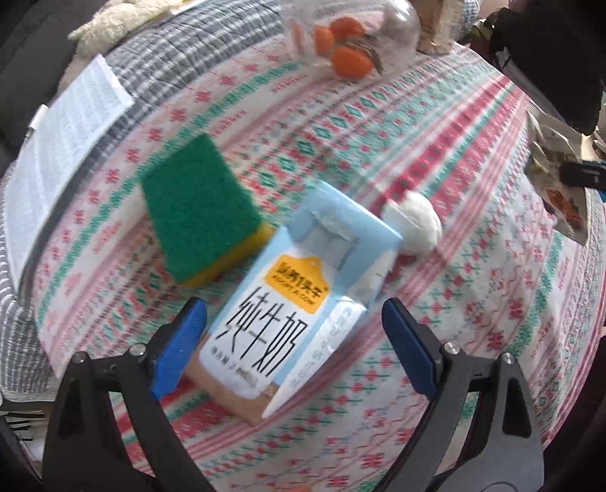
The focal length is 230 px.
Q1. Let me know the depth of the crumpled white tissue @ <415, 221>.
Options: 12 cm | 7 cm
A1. 12 cm

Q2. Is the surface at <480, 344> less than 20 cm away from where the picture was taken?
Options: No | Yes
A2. Yes

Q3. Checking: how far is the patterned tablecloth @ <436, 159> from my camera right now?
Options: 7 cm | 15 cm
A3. 15 cm

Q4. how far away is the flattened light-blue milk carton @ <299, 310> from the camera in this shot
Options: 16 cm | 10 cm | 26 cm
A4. 10 cm

